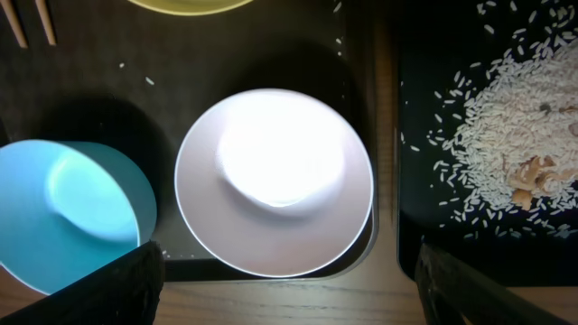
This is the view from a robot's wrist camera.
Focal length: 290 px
Aligning the claw with the black tray at pixel [264, 45] in the tool frame takes 1.6 centimeters to the left and 6.0 centimeters up.
Measured from the camera, the light-blue bowl at pixel [79, 204] is 24.3 centimeters away.
I need to move sideways to line up with the white bowl at pixel [274, 176], and the move is 1.0 centimeters to the left.
